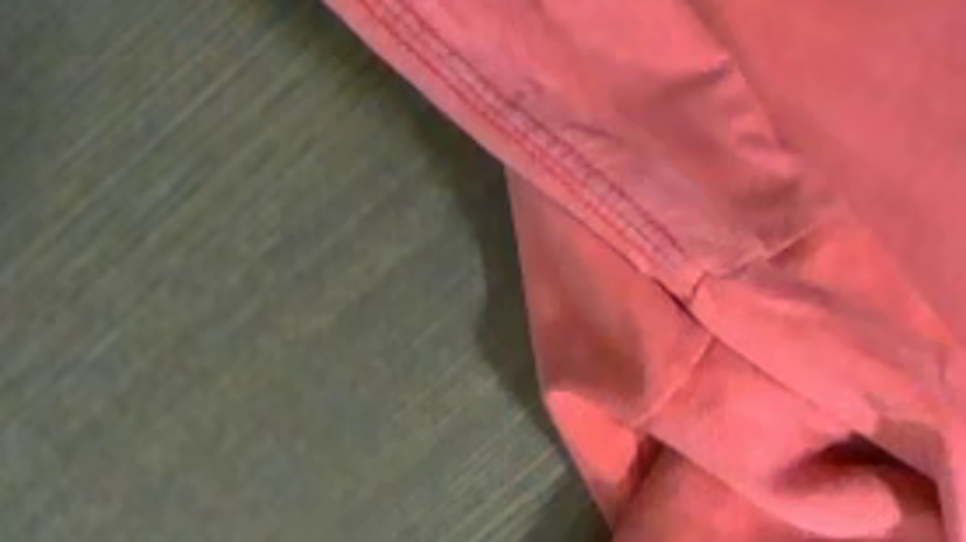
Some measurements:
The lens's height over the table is 11.7 inches.
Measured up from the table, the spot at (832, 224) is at 1.8 inches.
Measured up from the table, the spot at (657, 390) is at 1.8 inches.
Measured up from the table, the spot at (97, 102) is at 0.0 inches.
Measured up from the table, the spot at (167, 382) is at 0.0 inches.
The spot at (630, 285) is 1.9 inches above the table.
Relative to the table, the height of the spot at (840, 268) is 1.8 inches.
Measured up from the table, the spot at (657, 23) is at 1.9 inches.
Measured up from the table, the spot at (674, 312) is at 1.9 inches.
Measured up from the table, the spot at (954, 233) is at 1.7 inches.
